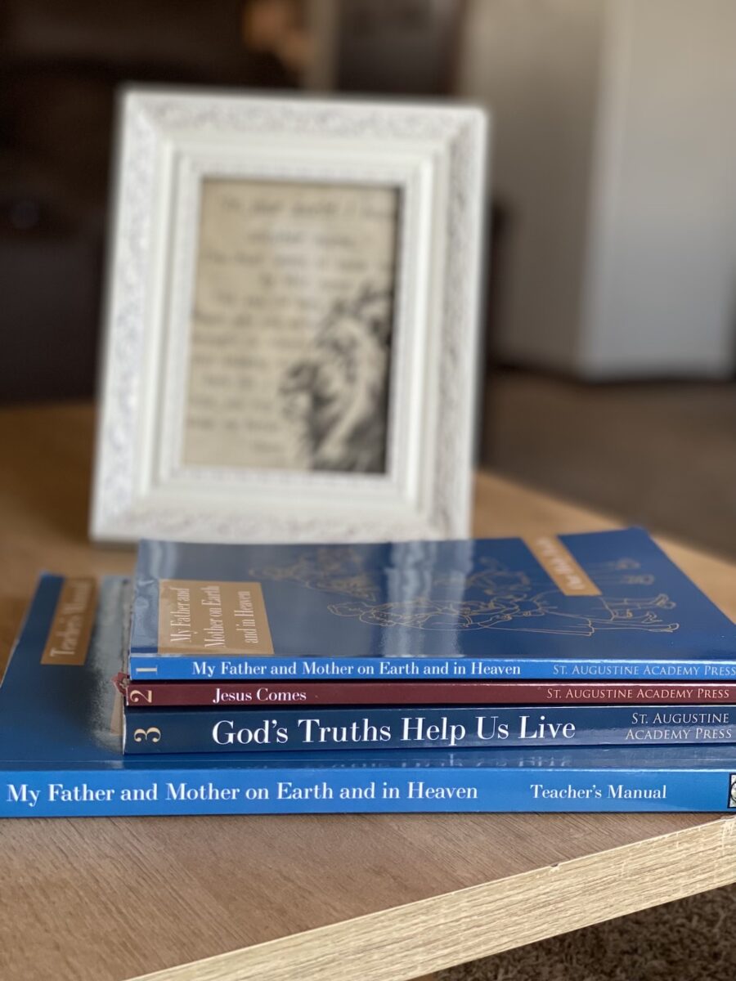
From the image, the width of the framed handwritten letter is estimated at 20.1 cm.
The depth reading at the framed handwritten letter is 103.3 cm.
